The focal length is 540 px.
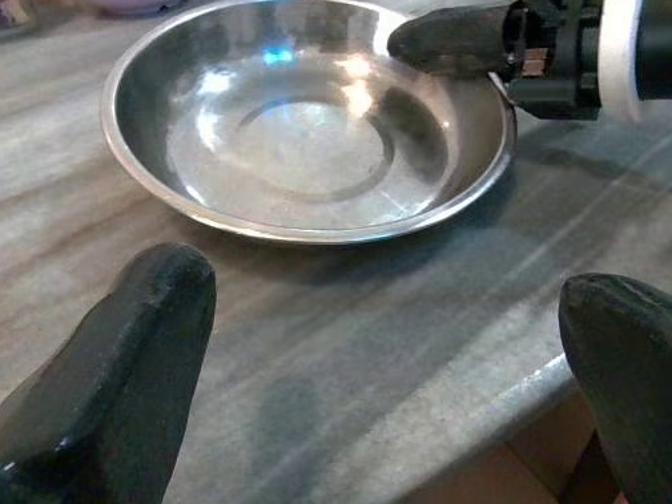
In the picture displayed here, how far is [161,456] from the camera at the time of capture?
0.078m

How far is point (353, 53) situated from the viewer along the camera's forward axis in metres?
0.265

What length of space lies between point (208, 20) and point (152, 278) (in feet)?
0.649

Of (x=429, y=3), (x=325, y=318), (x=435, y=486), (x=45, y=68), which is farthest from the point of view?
(x=429, y=3)

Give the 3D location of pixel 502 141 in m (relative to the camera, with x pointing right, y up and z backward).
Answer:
(0.062, 0.041, -0.200)

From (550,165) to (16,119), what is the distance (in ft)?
0.858

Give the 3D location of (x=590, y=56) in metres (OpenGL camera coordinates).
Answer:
(0.089, 0.069, -0.186)

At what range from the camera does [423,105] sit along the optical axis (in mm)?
251

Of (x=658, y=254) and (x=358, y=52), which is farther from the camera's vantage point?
(x=358, y=52)

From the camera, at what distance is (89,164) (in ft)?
0.803

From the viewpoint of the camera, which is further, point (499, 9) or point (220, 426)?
point (499, 9)

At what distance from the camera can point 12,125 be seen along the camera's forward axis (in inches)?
10.90

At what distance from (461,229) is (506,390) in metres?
0.067

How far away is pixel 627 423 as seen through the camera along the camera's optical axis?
79 millimetres

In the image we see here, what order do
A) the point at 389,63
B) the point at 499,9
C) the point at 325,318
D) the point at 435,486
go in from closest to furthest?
the point at 435,486 → the point at 325,318 → the point at 499,9 → the point at 389,63

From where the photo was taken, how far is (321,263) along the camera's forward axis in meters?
0.189

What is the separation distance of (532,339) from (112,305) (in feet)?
0.415

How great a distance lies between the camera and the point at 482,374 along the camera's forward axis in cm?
15.4

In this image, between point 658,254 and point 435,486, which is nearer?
point 435,486

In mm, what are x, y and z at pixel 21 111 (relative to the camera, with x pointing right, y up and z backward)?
(-164, 74, -288)

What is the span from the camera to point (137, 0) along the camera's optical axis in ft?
1.274

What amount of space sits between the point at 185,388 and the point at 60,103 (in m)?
0.260

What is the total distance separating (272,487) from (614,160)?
0.188 m
